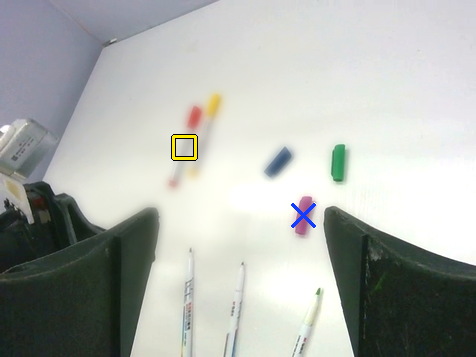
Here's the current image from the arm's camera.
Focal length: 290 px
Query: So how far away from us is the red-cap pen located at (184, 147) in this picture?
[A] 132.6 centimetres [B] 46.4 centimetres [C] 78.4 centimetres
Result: B
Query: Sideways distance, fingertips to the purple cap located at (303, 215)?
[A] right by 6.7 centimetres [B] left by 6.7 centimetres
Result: A
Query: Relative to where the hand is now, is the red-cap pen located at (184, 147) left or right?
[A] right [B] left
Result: B
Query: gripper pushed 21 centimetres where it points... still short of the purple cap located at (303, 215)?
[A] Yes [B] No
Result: B
